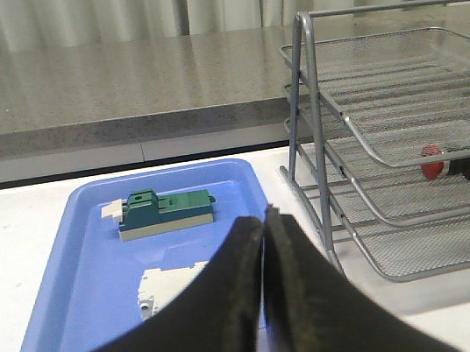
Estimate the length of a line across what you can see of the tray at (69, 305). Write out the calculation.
Real size ≈ 33.5 cm
Opposite edges: (28, 324), (221, 159)
Size in pixels = √((221 - 28)² + (324 - 159)²) = 254 px
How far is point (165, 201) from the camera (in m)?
0.569
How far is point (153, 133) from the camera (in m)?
0.710
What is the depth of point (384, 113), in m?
0.474
